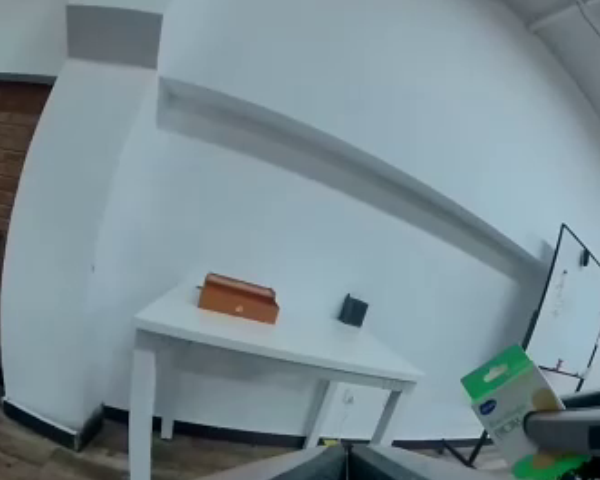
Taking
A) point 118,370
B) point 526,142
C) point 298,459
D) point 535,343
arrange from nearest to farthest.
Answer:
point 298,459
point 118,370
point 535,343
point 526,142

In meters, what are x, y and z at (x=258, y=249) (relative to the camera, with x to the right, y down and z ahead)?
(-0.232, 0.047, 1.559)

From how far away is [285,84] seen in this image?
56.17 inches

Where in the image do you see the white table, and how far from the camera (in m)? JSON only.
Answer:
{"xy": [272, 337], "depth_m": 0.914}

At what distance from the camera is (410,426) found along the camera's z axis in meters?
1.753

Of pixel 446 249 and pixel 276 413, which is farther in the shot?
pixel 446 249

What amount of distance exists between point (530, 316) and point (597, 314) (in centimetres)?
102.7

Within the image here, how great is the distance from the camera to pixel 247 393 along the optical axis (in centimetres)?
147.8

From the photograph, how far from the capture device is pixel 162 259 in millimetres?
1455

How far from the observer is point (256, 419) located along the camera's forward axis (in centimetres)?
148.4

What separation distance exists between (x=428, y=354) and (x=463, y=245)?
87.7cm

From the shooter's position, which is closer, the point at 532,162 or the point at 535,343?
the point at 535,343

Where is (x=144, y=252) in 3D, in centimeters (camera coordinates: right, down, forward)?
(-83.9, 3.6, 143.8)

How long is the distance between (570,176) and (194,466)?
3884 millimetres

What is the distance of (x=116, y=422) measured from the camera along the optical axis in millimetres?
1335

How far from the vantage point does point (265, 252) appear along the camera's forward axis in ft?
5.140

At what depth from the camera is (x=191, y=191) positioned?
4.911 ft

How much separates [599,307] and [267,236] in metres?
3.498
